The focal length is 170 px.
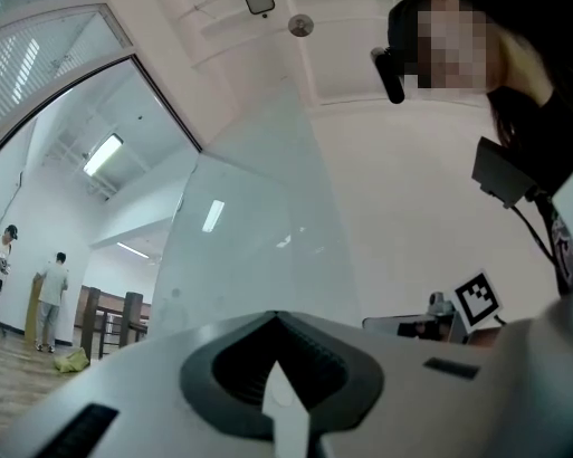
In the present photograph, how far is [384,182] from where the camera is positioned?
1.177m

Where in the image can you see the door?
(258, 235)

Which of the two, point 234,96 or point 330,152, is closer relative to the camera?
point 330,152

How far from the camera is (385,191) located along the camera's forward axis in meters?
1.139

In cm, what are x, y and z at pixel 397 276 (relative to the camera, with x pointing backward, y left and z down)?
(-86.5, -63.8, 27.3)

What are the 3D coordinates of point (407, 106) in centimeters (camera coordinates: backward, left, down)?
(-165.0, -158.3, -157.8)

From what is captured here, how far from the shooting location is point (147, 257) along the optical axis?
4363mm

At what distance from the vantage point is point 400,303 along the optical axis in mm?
800

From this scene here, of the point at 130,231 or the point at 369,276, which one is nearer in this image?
the point at 369,276

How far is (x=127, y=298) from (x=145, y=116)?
103.63 inches

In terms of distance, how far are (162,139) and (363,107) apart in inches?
122.25

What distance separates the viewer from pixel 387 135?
1434mm

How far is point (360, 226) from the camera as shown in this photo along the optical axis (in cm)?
106.7

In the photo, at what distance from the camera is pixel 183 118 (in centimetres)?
98.3

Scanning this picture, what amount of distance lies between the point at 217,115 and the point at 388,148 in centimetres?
170.0

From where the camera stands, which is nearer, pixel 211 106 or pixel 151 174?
pixel 211 106

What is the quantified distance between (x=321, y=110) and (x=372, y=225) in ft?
5.805

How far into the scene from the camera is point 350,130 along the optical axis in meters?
1.590
